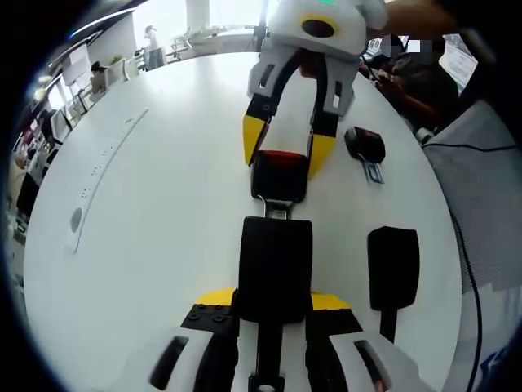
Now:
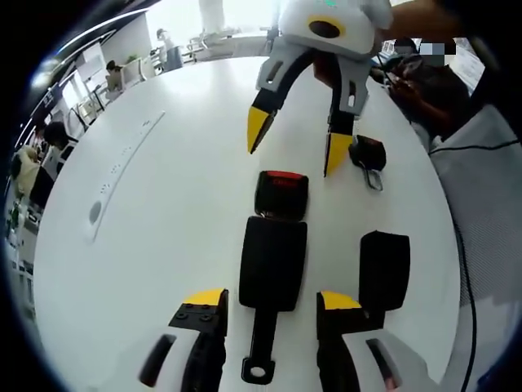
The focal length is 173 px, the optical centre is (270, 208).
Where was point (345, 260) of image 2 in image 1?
[352, 260]
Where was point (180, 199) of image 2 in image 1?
[164, 201]
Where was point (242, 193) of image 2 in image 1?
[233, 191]
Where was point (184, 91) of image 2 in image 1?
[168, 88]
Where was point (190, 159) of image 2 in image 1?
[174, 156]
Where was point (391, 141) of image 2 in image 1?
[384, 134]
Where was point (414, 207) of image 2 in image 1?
[414, 199]
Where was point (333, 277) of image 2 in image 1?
[340, 279]
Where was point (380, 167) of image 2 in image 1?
[379, 160]
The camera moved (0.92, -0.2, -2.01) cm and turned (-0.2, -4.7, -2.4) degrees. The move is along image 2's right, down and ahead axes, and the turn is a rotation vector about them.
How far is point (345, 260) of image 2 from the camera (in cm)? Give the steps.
In image 1: (352, 260)
Lens distortion: too large to triangulate
Estimated depth: about 15.1 cm
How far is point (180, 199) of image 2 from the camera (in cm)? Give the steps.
In image 1: (164, 201)
Lens distortion: too large to triangulate
Estimated depth: about 17.9 cm
